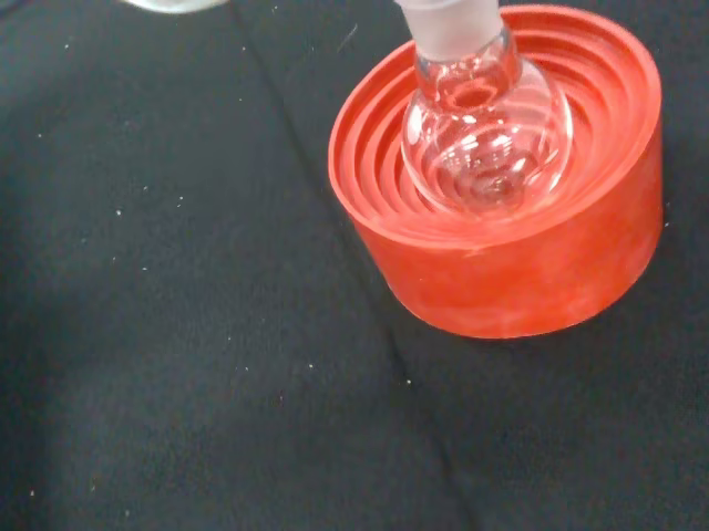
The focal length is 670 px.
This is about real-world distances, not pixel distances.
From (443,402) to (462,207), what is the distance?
2.34 inches

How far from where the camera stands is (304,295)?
0.245m

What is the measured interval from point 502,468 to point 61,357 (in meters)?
0.176

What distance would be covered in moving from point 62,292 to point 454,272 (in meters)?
0.184

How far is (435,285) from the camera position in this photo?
19.2 centimetres

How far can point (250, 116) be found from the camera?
0.310m

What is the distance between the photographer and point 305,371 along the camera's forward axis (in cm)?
22.7

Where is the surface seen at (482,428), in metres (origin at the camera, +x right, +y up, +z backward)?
(0.036, -0.047, -0.197)

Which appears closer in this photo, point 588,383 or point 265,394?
point 588,383

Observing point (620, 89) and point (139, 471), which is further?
point (139, 471)

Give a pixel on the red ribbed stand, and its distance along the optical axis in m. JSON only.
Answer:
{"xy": [522, 266], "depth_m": 0.177}

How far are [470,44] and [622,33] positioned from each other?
2.00 inches

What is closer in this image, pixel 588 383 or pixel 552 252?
pixel 552 252

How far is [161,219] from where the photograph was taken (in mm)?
292

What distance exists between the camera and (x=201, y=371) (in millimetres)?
242

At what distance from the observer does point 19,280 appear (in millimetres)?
301

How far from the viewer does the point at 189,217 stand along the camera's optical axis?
0.943 feet

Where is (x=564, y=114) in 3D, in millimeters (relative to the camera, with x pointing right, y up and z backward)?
(58, 43, -192)
